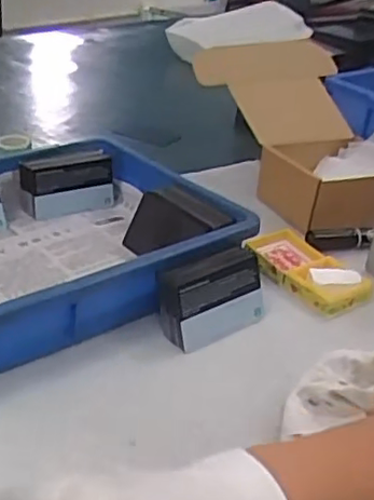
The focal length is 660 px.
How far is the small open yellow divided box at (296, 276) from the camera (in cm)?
59.0
